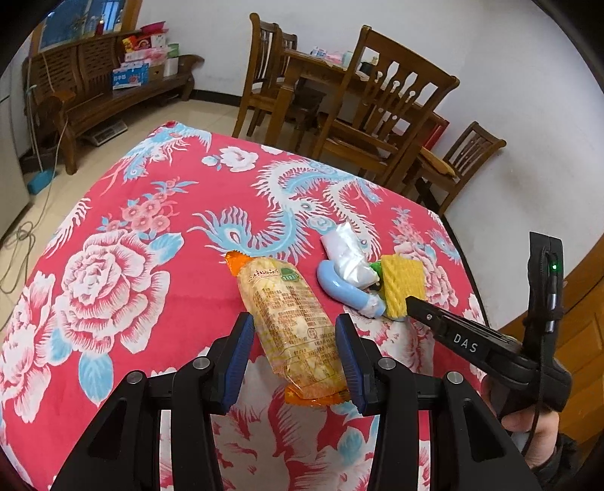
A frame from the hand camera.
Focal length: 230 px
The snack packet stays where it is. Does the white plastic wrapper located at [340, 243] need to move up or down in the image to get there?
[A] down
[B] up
A
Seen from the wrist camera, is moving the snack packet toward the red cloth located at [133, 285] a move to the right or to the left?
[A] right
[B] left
B
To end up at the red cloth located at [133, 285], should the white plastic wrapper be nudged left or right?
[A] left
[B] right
A
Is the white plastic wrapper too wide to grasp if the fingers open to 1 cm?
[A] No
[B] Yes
B
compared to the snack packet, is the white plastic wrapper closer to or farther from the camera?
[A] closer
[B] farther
B
